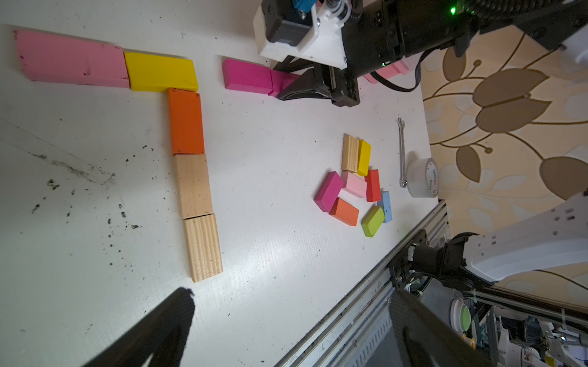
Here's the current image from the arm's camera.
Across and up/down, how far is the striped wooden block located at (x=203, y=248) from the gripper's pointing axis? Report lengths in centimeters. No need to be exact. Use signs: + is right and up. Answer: -9, -6
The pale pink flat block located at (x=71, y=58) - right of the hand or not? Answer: Nope
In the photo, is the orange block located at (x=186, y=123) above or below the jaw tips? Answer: Above
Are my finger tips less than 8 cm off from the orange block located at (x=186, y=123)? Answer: Nope
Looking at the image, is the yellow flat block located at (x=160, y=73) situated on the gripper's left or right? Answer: left
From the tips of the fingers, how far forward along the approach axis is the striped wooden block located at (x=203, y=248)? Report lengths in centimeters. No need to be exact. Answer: 10
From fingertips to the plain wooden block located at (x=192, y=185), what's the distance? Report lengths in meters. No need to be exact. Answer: 0.16
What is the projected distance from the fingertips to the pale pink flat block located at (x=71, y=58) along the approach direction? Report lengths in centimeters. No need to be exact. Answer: 12
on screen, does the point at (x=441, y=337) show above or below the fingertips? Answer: Below
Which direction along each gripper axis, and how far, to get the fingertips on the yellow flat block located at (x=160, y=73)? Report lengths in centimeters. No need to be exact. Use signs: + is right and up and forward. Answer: -13, 9, 16
